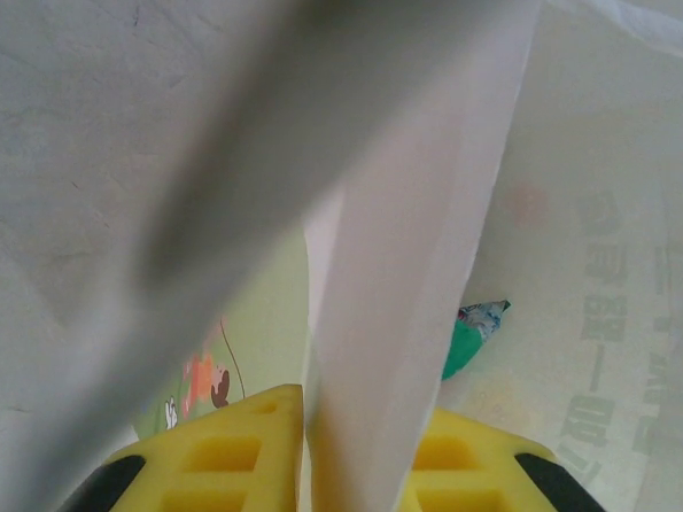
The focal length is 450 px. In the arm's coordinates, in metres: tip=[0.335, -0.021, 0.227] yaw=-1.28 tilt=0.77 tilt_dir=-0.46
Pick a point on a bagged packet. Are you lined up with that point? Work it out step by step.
Bagged packet: at (471, 333)
Going straight down, the gripper lands at: (133, 321)
Offset right in the picture ≈ 0.144 m
Offset up in the picture ≈ -0.004 m
Picture right, in the arm's axes = (cos(yaw), sin(yaw)) = (cos(-1.28), sin(-1.28)) = (0.287, -0.958)
Picture up, in the arm's axes = (-sin(yaw), cos(yaw)) = (0.958, 0.287)
Move = offset right * picture right + offset up * picture up = 0.144 * (0.287, -0.958) + (-0.004) * (0.958, 0.287) = (0.037, -0.139) m
Target = tip + move = (0.335, -0.021) + (0.037, -0.139) = (0.372, -0.160) m
Distance to move = sqrt(0.037^2 + (-0.139)^2) = 0.144 m
Lined up (within 0.02 m)? 0.144 >= 0.02, so no
